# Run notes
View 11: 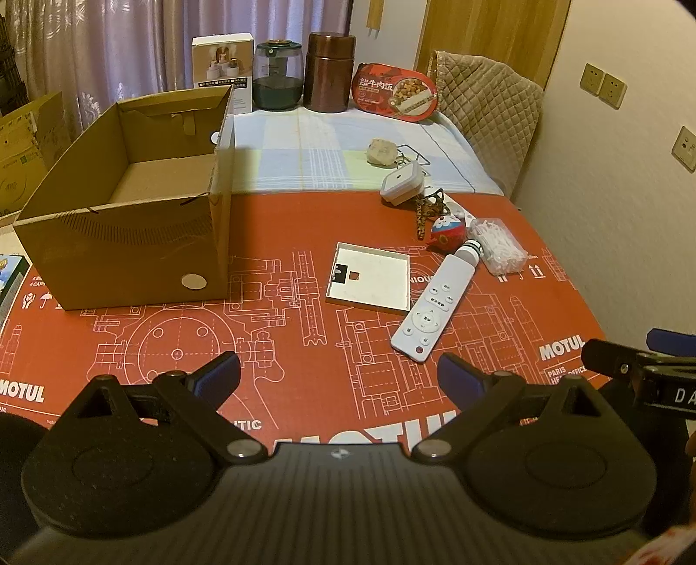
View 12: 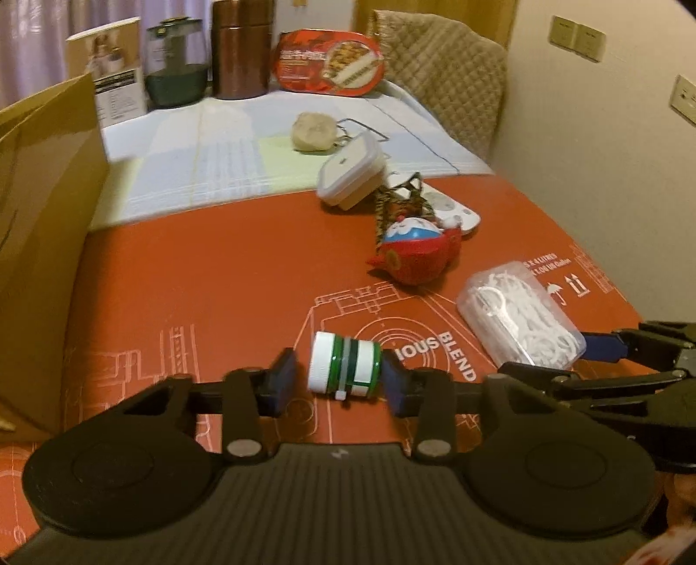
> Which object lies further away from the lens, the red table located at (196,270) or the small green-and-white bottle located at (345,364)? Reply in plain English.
Of the red table located at (196,270) and the small green-and-white bottle located at (345,364), the one with the larger depth is the red table.
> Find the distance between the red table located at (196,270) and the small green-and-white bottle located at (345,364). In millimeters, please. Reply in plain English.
Measured in 3D, the distance from the red table located at (196,270) to the small green-and-white bottle located at (345,364) is 135mm.
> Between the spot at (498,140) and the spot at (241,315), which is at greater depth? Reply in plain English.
Between the spot at (498,140) and the spot at (241,315), the one lying at greater depth is the spot at (498,140).
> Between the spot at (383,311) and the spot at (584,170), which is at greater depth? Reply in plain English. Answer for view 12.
Depth comparison of the spot at (383,311) and the spot at (584,170): the farther is the spot at (584,170).
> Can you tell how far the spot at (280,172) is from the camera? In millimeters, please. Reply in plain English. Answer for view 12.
The spot at (280,172) appears at a camera distance of 320mm.
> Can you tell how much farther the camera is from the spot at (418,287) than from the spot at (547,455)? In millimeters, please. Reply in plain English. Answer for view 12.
Seen from the camera, the spot at (418,287) lies further off than the spot at (547,455) by about 178mm.
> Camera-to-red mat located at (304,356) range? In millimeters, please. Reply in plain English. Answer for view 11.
The red mat located at (304,356) lies at roughly 290mm from the camera.
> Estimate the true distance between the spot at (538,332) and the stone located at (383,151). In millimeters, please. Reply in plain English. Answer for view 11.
The spot at (538,332) and the stone located at (383,151) are 379mm apart.
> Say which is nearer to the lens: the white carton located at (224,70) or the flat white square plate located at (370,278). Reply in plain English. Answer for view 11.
Of the white carton located at (224,70) and the flat white square plate located at (370,278), the one in front from the camera's view is the flat white square plate.
